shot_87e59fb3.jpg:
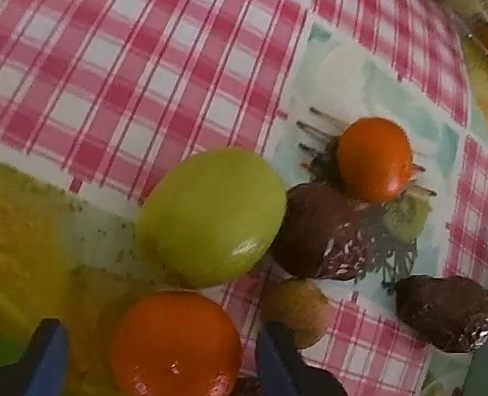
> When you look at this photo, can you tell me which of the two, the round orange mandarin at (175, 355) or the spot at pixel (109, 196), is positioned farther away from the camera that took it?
The spot at pixel (109, 196).
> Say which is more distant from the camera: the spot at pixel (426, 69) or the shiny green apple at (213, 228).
The spot at pixel (426, 69).
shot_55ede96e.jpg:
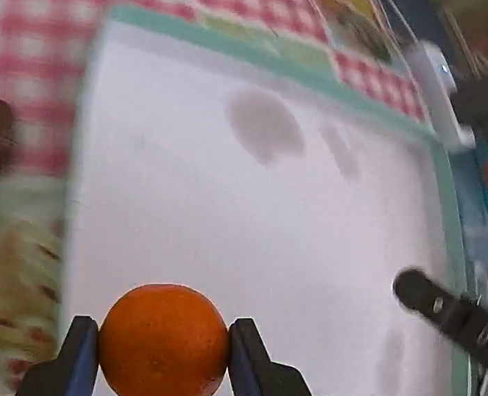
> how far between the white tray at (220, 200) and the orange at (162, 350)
12.9 cm.
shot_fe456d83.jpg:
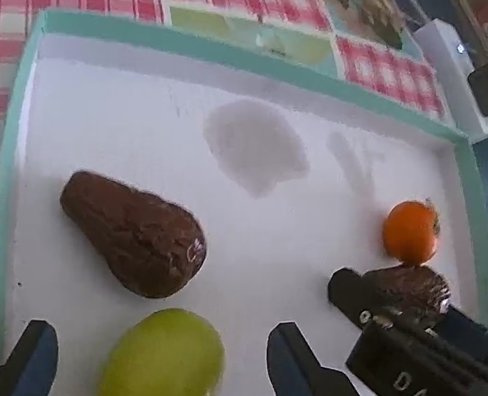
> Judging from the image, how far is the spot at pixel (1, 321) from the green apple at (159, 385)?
5.1 cm.
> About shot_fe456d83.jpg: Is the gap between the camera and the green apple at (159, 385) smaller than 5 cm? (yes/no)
No.
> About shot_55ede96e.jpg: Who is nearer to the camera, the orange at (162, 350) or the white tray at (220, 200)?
The orange.
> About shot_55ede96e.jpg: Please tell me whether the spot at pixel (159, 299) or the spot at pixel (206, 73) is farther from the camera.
The spot at pixel (206, 73).
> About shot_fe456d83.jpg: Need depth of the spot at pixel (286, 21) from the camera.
24.4 cm.
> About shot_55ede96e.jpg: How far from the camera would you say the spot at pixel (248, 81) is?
26.0 cm.
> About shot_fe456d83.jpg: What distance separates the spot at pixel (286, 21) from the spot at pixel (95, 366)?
21.4 cm.
